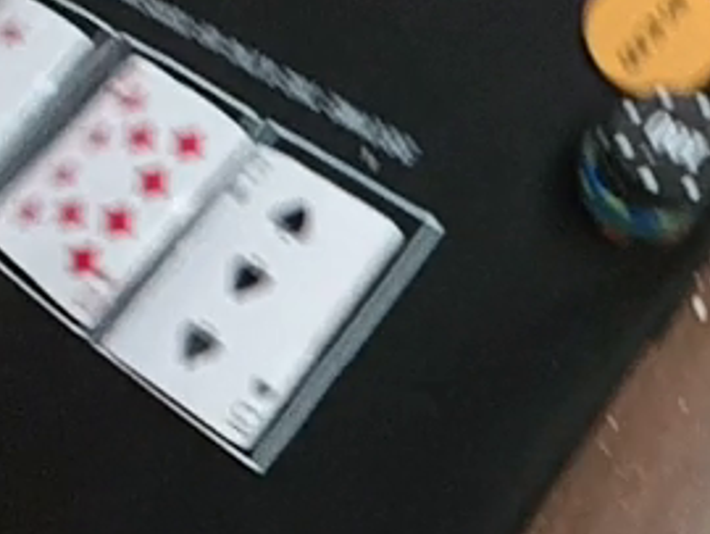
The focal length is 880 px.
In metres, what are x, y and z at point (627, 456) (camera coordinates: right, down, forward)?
(0.078, 0.055, 0.245)

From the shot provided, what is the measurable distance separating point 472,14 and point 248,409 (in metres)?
0.159

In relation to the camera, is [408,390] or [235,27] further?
[235,27]

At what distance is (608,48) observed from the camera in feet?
0.957

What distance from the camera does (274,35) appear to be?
0.318 metres

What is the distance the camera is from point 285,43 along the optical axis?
316mm

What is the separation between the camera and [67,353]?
0.280m

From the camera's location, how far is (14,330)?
287mm

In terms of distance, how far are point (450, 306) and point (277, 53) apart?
0.381ft

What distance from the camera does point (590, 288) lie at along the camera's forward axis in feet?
0.862

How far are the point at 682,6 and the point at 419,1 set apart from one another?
95 millimetres

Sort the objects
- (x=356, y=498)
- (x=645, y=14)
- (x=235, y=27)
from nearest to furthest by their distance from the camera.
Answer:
(x=356, y=498) → (x=645, y=14) → (x=235, y=27)

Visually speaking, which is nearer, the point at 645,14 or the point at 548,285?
the point at 548,285

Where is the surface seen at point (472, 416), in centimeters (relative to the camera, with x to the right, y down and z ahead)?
(3.3, 4.3, 25.2)

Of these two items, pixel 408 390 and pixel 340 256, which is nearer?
pixel 408 390

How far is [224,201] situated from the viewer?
29.2 cm

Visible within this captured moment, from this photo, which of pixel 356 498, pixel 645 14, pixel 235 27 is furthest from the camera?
pixel 235 27

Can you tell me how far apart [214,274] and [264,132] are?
0.054 metres

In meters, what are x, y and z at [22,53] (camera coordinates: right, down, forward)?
(-0.135, -0.083, 0.333)

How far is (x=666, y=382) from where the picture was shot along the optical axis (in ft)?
0.824

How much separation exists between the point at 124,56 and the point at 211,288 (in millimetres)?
105

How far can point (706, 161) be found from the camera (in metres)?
0.240
